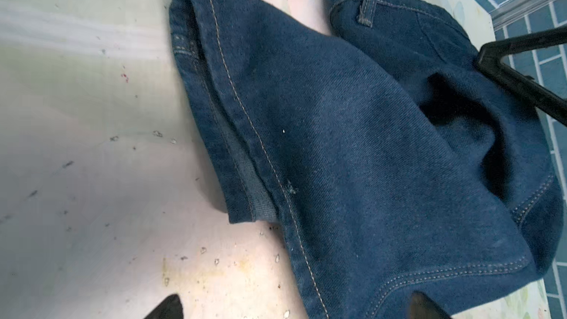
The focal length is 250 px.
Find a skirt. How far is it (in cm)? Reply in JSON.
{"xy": [331, 148], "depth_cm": 15.3}
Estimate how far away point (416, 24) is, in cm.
24.9
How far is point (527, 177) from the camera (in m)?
0.179
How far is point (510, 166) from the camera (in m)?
0.177
